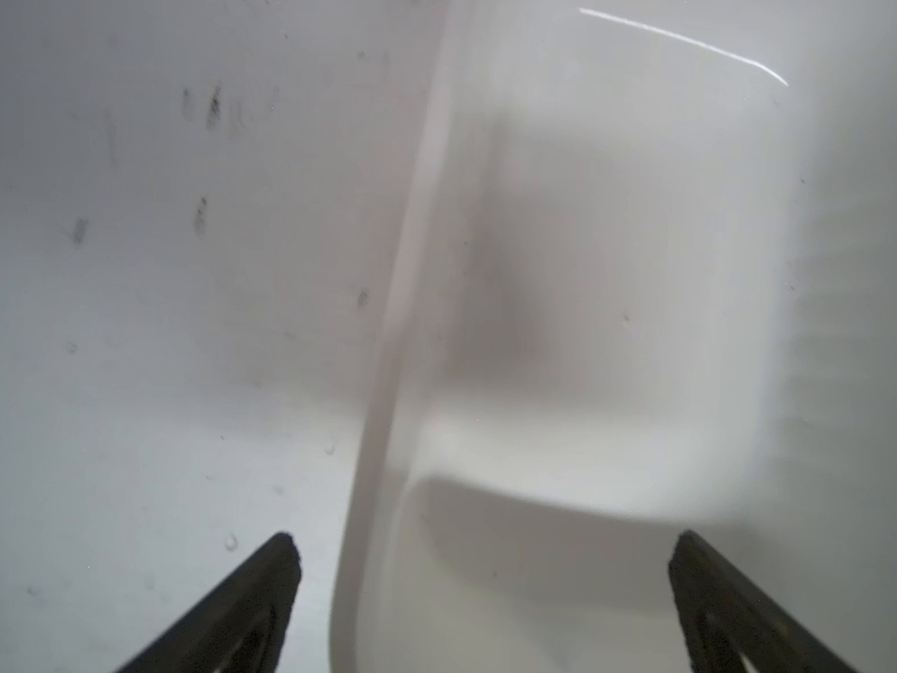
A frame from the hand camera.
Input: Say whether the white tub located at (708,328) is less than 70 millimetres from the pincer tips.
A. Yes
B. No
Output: B
